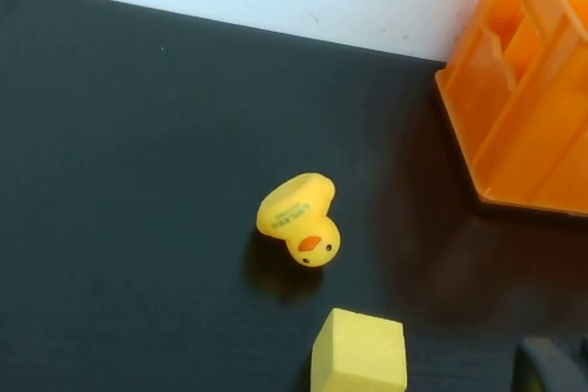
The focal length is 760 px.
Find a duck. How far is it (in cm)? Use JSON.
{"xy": [292, 215], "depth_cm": 42.2}
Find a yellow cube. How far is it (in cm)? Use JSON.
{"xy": [359, 379], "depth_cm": 35.7}
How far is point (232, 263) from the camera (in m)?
0.433
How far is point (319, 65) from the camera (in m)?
0.604
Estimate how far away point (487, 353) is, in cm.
43.6
